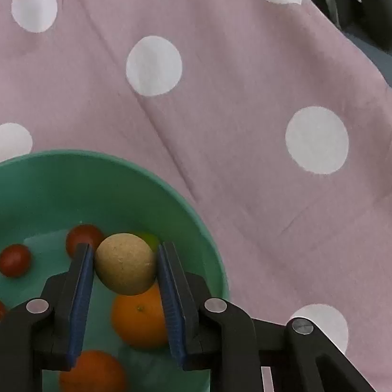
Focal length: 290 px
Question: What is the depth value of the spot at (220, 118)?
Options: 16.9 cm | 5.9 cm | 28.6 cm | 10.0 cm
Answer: 28.6 cm

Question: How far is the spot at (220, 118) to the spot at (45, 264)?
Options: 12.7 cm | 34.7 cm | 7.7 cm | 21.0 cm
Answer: 21.0 cm

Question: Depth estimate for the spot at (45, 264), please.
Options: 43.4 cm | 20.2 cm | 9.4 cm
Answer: 20.2 cm

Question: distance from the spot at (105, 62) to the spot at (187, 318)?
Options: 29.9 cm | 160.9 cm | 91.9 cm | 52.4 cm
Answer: 29.9 cm

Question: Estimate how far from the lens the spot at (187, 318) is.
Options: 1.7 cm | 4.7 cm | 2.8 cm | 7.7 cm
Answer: 7.7 cm

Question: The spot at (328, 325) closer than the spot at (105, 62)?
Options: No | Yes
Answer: Yes

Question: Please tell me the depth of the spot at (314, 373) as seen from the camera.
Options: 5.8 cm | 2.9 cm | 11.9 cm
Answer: 5.8 cm

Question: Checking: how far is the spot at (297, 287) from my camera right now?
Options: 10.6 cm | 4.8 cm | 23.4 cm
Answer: 23.4 cm

